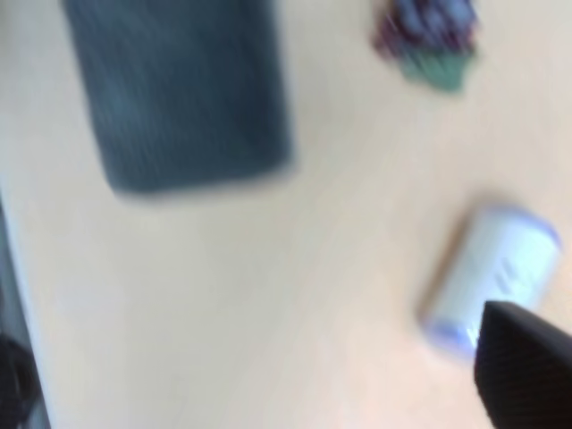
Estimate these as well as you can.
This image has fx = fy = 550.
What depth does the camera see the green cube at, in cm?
No green cube in view.
Length of the straight line joining pixel (28, 354) and pixel (157, 334), in cm?
8.2
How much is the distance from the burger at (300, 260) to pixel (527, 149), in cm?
Burger not visible.
Tell me the distance from the viewpoint to the cylinder. Answer in cm.
39.5
